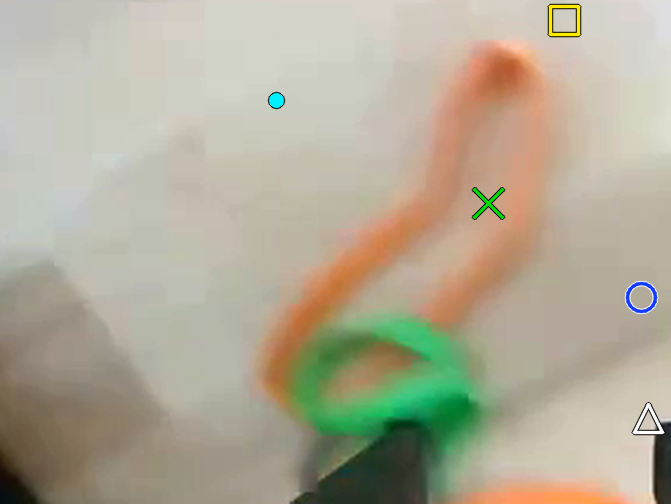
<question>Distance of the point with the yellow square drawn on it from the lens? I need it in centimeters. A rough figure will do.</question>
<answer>13</answer>
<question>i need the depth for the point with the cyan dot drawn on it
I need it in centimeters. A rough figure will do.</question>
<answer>15</answer>
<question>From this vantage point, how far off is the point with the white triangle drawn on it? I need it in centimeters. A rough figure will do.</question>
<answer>15</answer>
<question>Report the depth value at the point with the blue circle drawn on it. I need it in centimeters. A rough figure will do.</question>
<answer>14</answer>
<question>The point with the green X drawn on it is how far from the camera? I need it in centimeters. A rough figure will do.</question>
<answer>14</answer>
